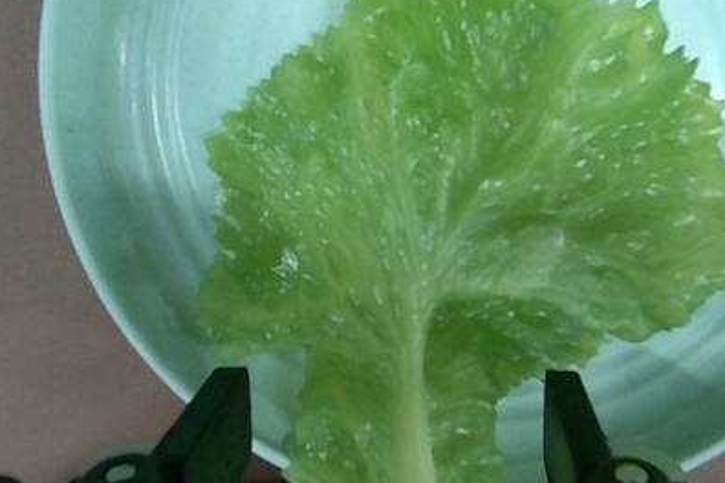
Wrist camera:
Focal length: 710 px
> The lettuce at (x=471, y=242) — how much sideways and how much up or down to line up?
17 millimetres right / 45 millimetres up
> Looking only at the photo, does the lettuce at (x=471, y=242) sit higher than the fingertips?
yes
